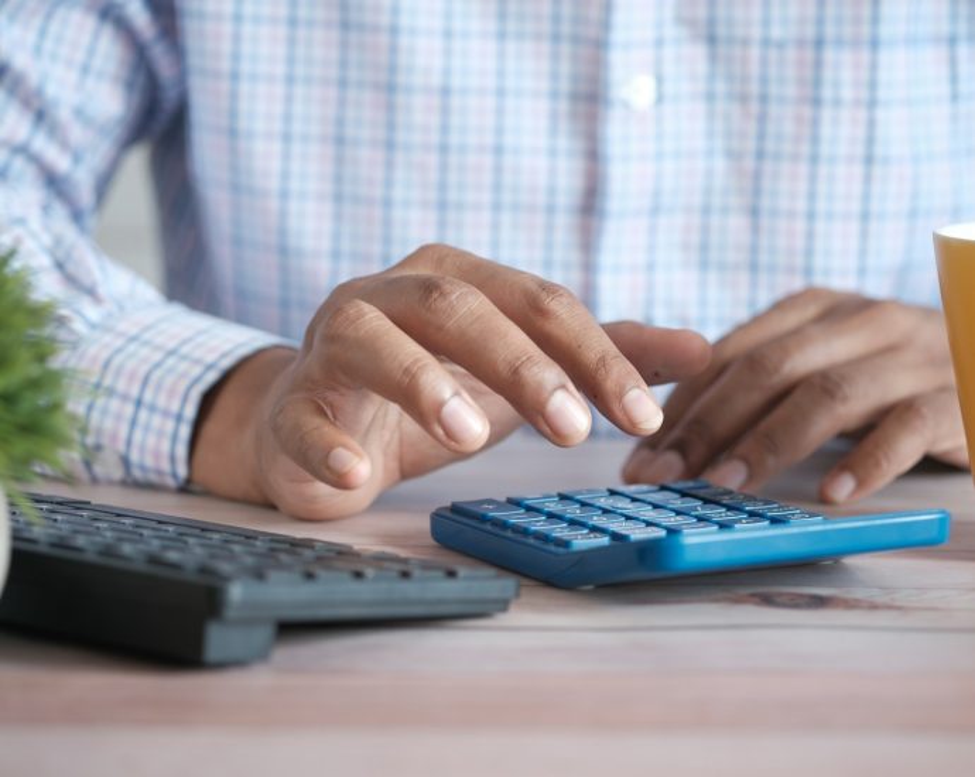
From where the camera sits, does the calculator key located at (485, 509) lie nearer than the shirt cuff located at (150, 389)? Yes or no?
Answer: yes
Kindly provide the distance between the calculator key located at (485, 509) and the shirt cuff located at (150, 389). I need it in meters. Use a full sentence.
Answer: The distance separating the calculator key located at (485, 509) and the shirt cuff located at (150, 389) is roughly 0.214 metres.
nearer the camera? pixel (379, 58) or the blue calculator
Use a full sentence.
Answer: From the camera's viewpoint, the closer of pixel (379, 58) and the blue calculator is the blue calculator.
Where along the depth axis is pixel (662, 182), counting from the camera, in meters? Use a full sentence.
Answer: In camera coordinates, pixel (662, 182) has a depth of 1.019 metres.
